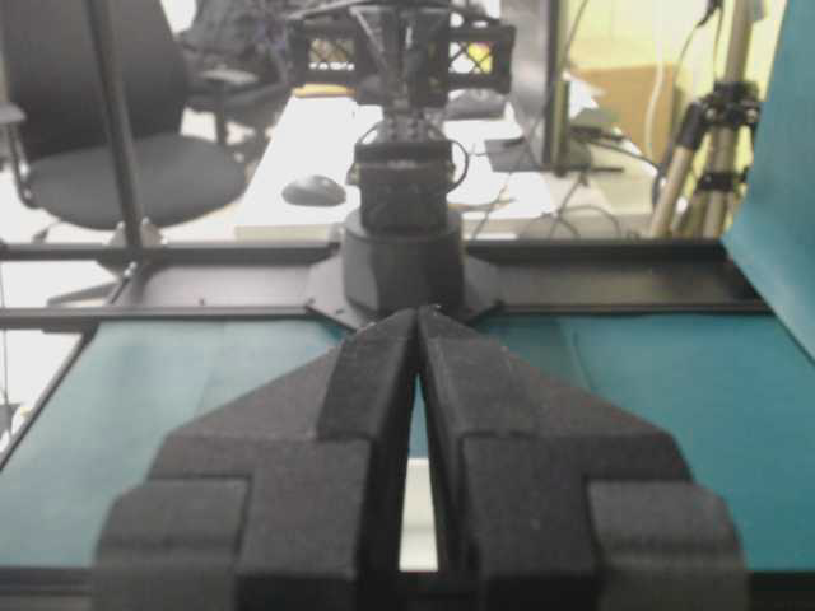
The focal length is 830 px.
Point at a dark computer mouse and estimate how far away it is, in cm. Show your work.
Position in the image: (312, 192)
Edges: (282, 190), (345, 190)
Span in the image = 345 - 282 = 63 px
Real span ≈ 10.4 cm
Depth = focal length · real span / span in the image = 830 · 10.4 / 63 = 137.0 cm
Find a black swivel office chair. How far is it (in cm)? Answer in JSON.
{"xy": [168, 176], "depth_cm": 214.9}
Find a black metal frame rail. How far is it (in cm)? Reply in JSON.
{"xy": [611, 288], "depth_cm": 88.7}
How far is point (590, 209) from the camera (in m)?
1.265
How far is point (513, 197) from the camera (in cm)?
128.9
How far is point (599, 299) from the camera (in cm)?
86.3
